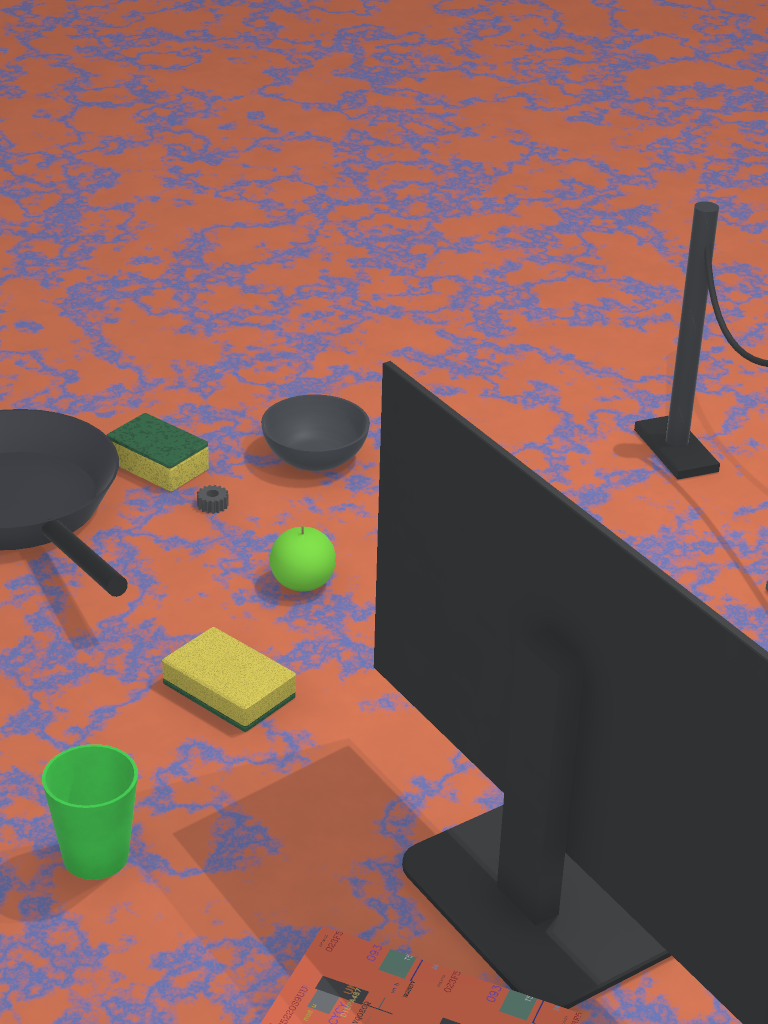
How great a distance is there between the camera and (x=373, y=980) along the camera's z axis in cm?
164.5

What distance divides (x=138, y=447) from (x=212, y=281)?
47.5cm

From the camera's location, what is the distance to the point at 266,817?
1.832m

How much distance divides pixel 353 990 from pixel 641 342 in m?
1.170

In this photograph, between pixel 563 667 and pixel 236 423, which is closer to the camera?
pixel 563 667

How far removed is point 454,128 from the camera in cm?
311.8

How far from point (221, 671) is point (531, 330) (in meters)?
0.822

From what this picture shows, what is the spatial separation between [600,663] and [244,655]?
0.515 m

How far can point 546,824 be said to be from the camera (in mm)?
1653

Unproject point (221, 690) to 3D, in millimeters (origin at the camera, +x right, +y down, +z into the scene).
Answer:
(-154, 170, 1932)

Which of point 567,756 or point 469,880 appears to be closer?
point 567,756

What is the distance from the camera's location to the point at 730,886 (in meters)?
1.501

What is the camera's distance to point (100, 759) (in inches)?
69.63

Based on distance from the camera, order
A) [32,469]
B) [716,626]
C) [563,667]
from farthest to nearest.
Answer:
[32,469]
[563,667]
[716,626]

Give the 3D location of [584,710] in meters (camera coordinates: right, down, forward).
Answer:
(0.158, 0.156, 1.599)

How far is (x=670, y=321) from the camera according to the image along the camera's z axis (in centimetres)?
262.5

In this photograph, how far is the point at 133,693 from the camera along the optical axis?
1.973 metres
